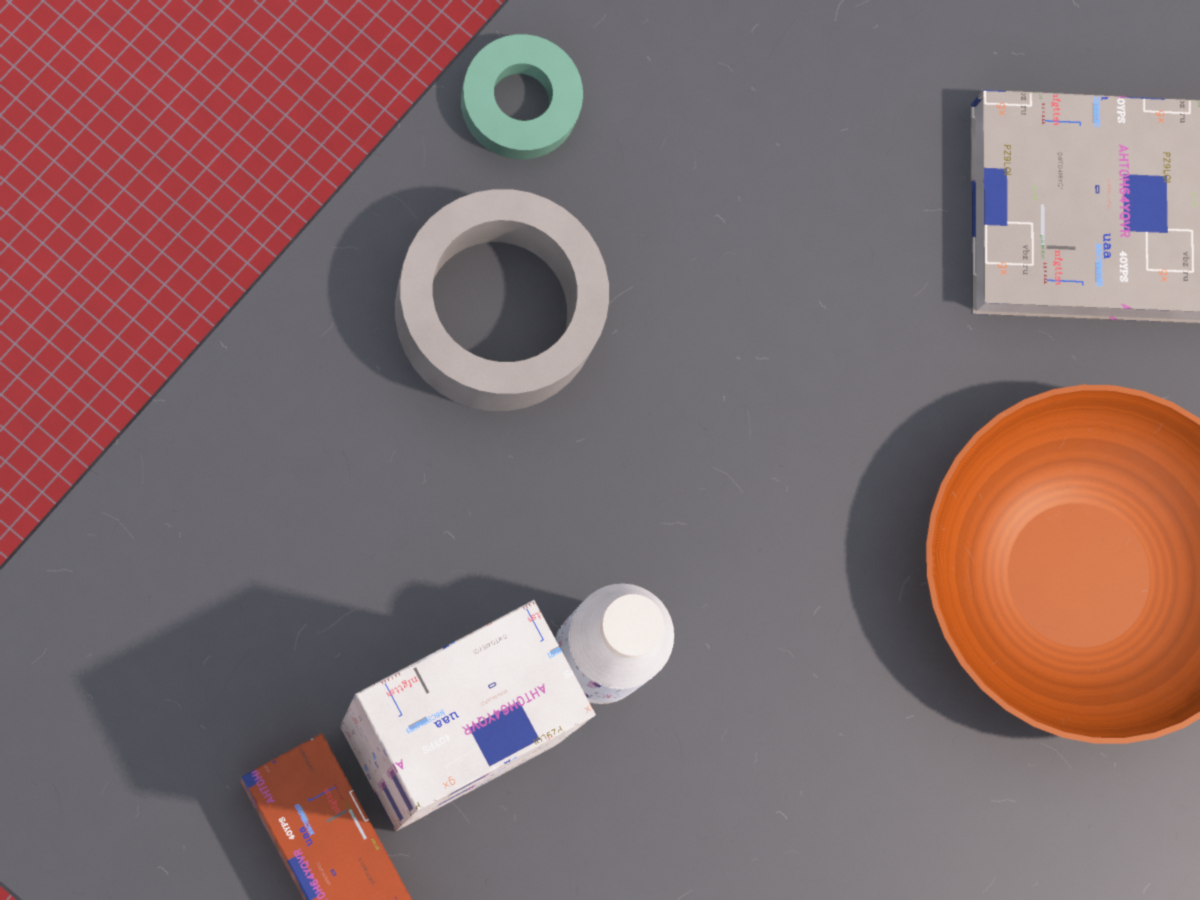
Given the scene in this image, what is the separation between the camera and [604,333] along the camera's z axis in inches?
66.95

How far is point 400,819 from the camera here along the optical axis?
1.578 meters

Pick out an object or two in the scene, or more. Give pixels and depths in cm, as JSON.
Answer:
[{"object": "box", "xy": [465, 715], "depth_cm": 148.4}]

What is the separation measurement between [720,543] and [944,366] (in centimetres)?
15.9

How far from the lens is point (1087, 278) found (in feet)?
5.609

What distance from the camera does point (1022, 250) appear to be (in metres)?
1.708

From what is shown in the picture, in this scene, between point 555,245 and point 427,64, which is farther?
point 427,64

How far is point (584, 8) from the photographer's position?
68.15 inches

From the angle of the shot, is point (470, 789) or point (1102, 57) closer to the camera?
point (470, 789)

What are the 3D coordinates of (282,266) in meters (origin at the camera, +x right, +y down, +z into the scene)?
(-0.169, -0.098, 1.685)

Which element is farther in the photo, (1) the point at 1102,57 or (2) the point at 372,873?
(1) the point at 1102,57

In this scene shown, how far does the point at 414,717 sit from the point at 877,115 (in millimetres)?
469

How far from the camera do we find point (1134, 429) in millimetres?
1697

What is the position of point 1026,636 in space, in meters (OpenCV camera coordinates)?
(0.228, 0.100, 1.695)

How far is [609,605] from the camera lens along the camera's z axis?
1.560 meters

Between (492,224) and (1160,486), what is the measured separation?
15.26 inches

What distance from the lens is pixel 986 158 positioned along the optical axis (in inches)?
67.50

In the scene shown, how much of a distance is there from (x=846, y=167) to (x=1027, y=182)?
0.099 metres
